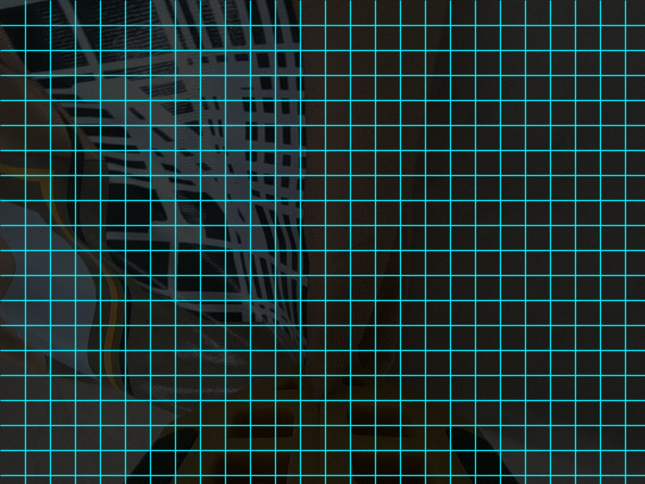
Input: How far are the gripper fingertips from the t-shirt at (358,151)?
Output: approx 5.7 cm
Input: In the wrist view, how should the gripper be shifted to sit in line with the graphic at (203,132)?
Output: That's 2.8 cm left and 5.3 cm up.
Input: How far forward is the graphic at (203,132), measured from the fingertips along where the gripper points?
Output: I'd say 2.4 cm.
